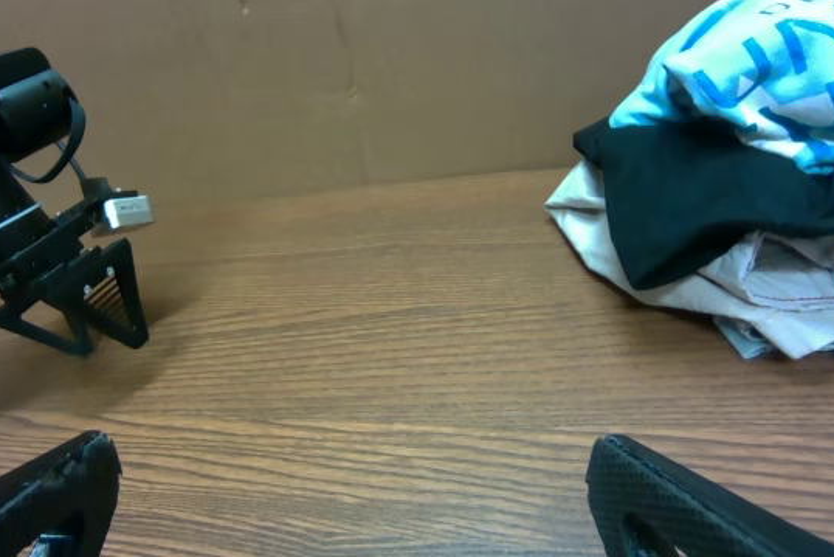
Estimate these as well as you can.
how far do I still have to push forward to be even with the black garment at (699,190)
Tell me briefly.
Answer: Something like 8.5 in.
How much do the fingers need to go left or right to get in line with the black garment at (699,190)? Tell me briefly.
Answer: For the black garment at (699,190): 7.9 in to the right.
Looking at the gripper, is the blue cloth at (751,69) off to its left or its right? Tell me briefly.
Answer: Right, no doubt.
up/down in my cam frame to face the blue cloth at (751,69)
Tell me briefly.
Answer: Up, in the image.
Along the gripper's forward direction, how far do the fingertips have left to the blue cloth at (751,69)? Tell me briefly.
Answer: Around 9.2 in forward.
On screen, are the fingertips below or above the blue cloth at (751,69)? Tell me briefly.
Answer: In the photo, the fingertips are below the blue cloth at (751,69).
